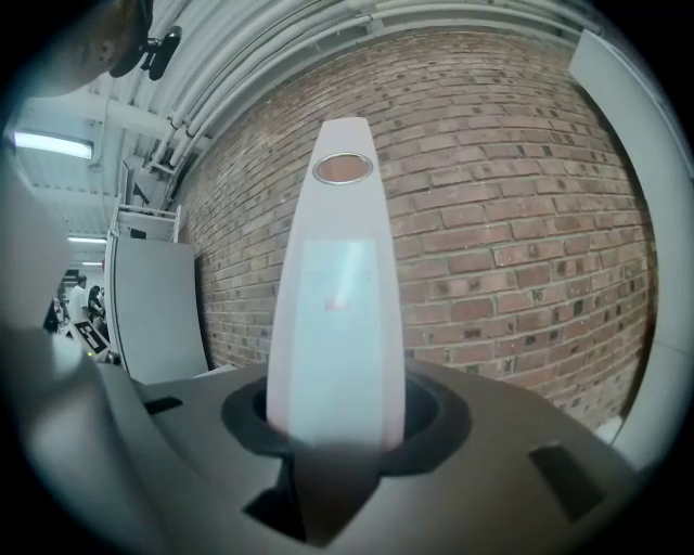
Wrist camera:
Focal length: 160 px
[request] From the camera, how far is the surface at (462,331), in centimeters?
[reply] 35.2cm
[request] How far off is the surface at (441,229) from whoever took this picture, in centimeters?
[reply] 37.4cm
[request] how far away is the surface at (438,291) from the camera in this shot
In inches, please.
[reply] 14.9in
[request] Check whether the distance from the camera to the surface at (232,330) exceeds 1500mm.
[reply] Nope
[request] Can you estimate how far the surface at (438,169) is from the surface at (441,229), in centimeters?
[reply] 17.4cm
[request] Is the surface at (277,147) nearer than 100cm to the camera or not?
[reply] Yep
